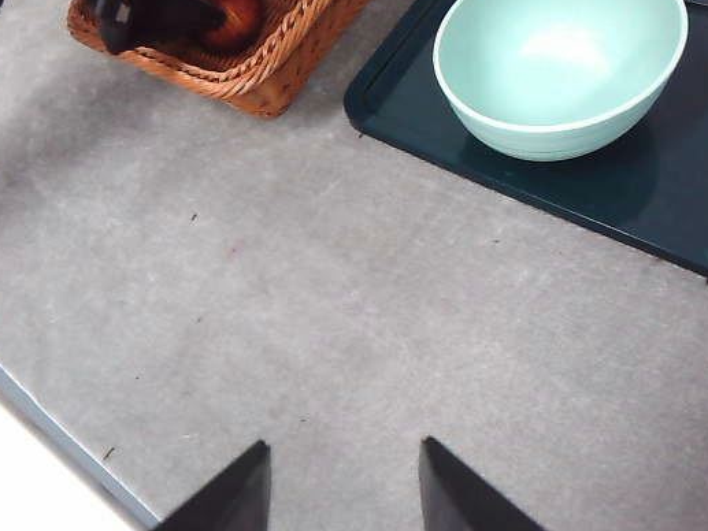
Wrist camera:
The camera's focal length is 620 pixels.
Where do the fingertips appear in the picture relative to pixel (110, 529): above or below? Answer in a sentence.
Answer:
In the picture, the fingertips are above pixel (110, 529).
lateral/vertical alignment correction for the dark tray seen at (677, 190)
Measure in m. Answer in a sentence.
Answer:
0.170 metres to the right and 0.015 metres up should do it.
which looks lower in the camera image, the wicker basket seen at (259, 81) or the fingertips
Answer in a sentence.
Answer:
In the camera image, the fingertips appear lower than the wicker basket seen at (259, 81).
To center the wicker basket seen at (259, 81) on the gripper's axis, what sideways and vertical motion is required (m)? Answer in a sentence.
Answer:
The move is 0.048 metres to the left and 0.067 metres up.
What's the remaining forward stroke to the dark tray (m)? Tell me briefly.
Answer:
Something like 0.213 metres.
